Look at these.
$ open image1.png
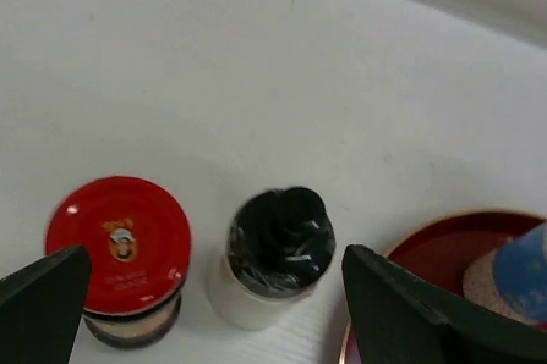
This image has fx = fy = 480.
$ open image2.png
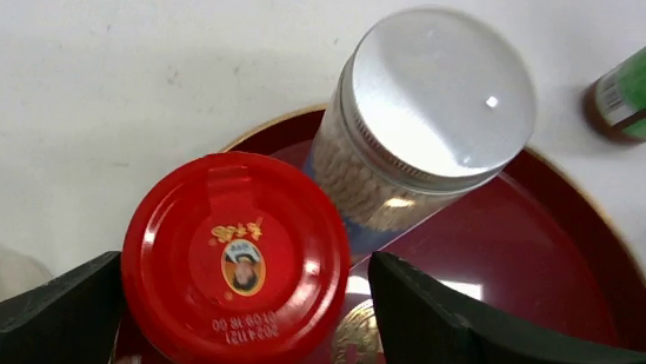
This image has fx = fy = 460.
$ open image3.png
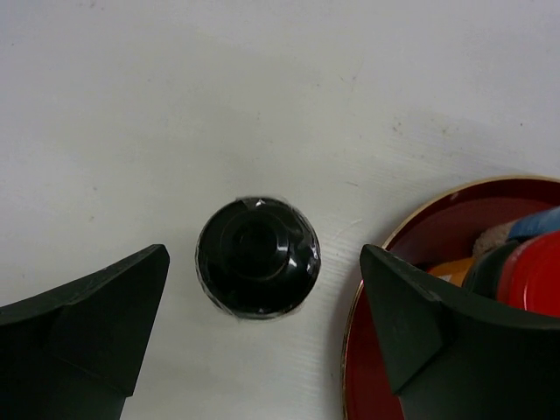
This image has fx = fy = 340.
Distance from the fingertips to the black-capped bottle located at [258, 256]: 2.9 cm.
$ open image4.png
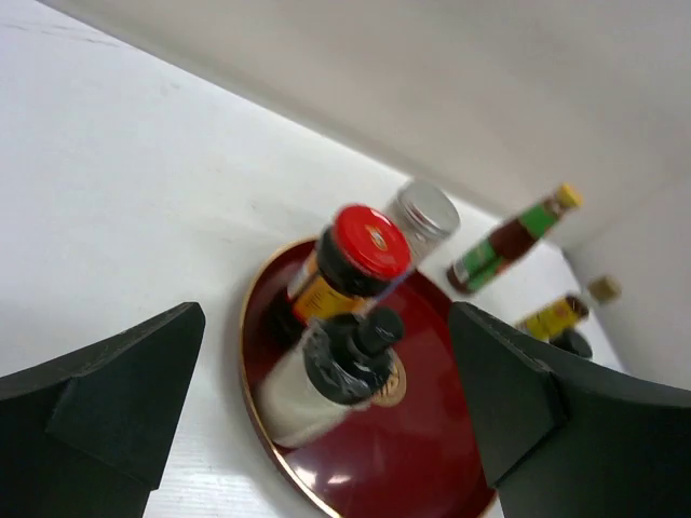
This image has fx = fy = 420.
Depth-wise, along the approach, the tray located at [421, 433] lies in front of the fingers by 4.7 cm.
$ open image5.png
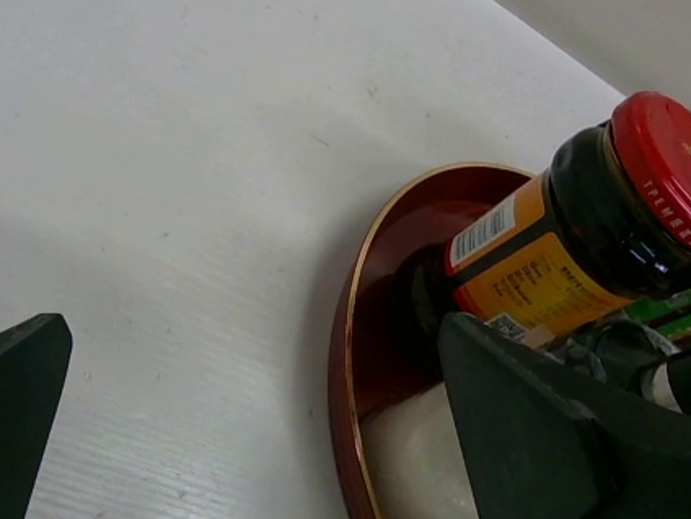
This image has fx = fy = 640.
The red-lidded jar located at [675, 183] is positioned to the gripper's right.
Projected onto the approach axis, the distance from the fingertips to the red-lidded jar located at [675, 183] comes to 5.5 cm.
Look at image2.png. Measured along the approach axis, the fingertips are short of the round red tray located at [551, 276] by 6.4 cm.
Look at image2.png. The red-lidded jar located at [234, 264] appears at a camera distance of 13.1 cm.
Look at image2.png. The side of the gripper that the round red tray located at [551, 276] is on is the right.
